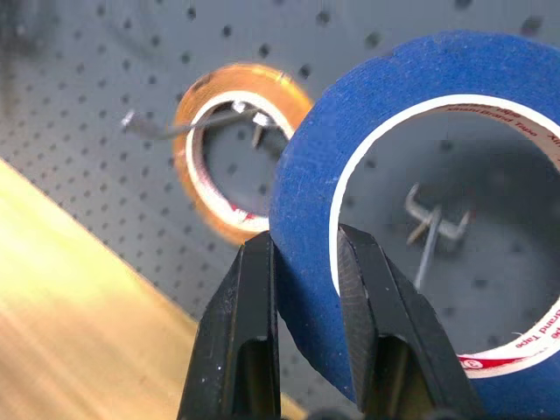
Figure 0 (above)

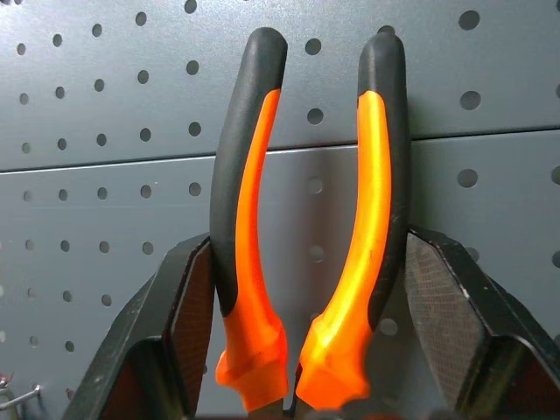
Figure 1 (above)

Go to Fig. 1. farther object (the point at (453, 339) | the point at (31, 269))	the point at (31, 269)
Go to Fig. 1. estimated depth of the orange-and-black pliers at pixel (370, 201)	0.08 m
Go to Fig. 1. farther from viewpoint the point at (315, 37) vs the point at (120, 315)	the point at (315, 37)
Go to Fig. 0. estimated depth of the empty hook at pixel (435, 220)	0.15 m
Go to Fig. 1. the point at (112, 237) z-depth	0.16 m
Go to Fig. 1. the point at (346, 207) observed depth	0.12 m
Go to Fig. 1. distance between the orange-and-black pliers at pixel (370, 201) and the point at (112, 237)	0.12 m
